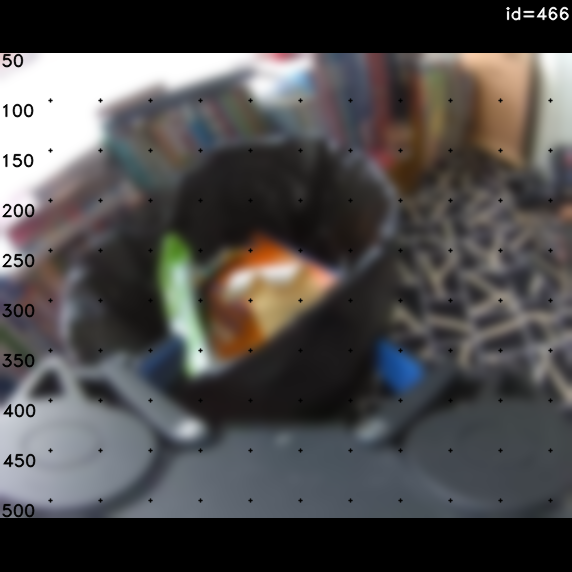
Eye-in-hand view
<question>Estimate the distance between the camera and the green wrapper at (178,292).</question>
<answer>24.0 centimeters.</answer>
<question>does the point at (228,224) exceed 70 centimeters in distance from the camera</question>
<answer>Nope.</answer>
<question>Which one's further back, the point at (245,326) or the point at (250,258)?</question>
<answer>The point at (250,258).</answer>
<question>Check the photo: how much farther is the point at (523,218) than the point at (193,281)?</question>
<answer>21.7 centimeters.</answer>
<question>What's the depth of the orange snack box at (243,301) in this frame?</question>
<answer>29.6 centimeters.</answer>
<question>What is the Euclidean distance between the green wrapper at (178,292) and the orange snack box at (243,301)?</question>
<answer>7.3 centimeters.</answer>
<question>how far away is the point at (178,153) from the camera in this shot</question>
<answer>38.4 centimeters.</answer>
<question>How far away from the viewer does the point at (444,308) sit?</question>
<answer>40.3 centimeters.</answer>
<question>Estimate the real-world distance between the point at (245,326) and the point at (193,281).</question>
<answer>7.2 centimeters.</answer>
